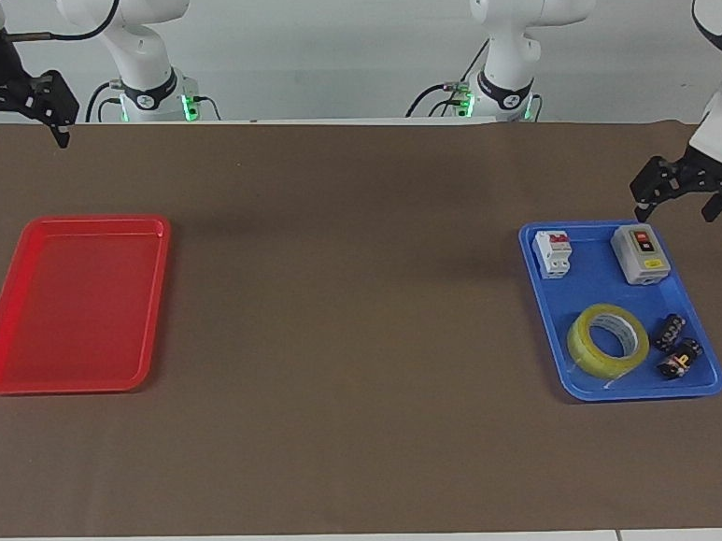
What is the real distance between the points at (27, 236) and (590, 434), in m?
1.00
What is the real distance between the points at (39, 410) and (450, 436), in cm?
62.5
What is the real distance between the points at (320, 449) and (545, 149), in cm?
77.2
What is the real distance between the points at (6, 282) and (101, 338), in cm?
20.0
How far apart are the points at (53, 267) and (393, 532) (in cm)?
71.6
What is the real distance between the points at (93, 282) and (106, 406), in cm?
23.0
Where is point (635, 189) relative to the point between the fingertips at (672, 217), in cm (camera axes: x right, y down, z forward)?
-7.0, -3.5, -3.8
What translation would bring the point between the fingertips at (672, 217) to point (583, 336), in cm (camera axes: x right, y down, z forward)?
-5.7, 18.6, 14.5
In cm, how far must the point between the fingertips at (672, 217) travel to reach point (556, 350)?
27.3
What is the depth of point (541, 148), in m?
1.21
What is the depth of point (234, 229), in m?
1.08
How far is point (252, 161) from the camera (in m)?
1.18
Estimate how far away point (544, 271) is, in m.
1.01
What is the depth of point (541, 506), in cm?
80.6
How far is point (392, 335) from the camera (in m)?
0.96
